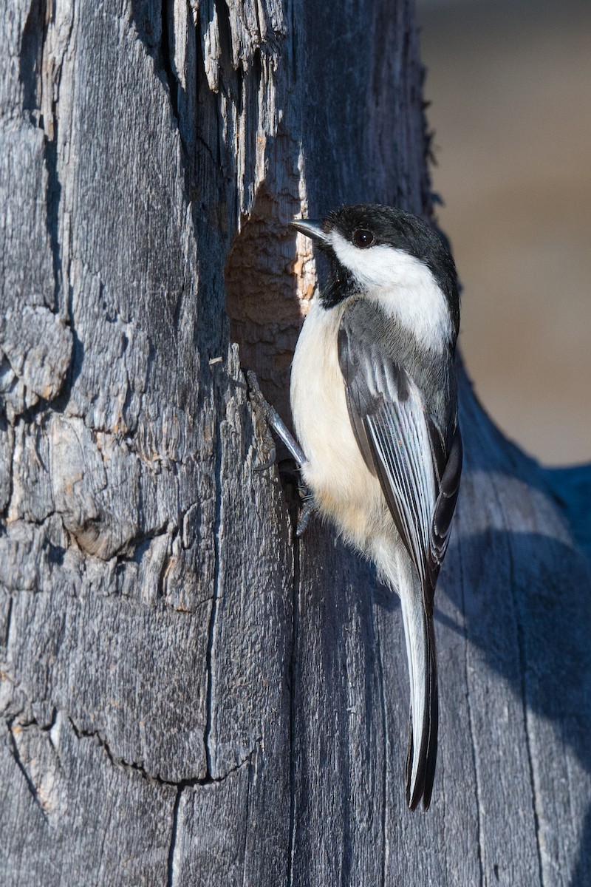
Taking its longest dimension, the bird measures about 4.8 in.
